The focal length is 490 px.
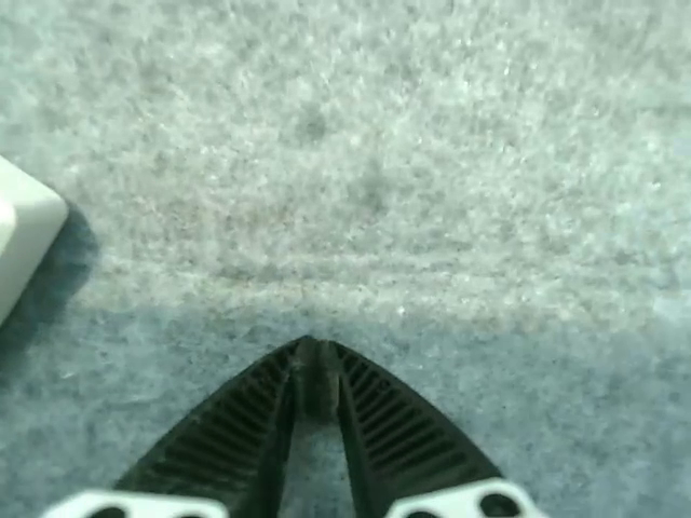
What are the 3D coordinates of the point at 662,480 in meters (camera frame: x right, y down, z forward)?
(0.076, 0.055, 0.122)

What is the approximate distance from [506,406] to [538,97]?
7.3 cm

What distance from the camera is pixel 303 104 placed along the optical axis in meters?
0.111

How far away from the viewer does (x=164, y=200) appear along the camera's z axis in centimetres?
11.4

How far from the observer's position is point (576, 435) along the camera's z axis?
12.0 centimetres

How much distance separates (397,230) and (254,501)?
6.4 centimetres

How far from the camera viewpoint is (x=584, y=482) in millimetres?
122

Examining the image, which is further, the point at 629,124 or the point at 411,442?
the point at 629,124

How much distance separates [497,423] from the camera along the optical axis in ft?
0.394

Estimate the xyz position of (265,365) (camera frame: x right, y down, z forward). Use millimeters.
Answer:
(-20, 23, 105)

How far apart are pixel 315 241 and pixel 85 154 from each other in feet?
0.185

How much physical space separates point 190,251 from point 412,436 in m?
0.066

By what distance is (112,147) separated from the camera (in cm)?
11.3

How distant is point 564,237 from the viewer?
115mm

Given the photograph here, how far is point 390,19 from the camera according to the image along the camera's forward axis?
109 millimetres

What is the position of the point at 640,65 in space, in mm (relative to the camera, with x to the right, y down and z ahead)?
(64, -44, 111)

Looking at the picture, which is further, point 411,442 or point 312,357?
point 312,357

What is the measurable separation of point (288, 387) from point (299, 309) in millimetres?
21

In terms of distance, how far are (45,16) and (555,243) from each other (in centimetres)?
12.8

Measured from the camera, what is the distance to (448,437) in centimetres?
8.9

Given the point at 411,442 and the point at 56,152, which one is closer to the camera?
the point at 411,442
